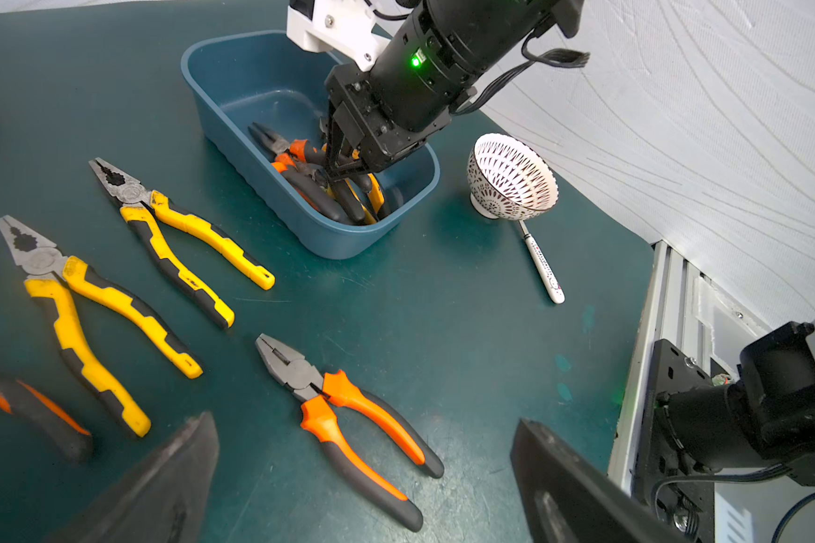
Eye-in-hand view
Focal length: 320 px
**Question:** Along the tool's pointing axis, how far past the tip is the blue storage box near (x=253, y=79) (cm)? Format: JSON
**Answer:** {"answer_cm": 34}

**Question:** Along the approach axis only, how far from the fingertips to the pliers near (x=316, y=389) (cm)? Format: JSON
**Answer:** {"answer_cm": 10}

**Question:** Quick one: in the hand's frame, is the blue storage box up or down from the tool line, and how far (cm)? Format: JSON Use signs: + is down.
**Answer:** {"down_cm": -10}

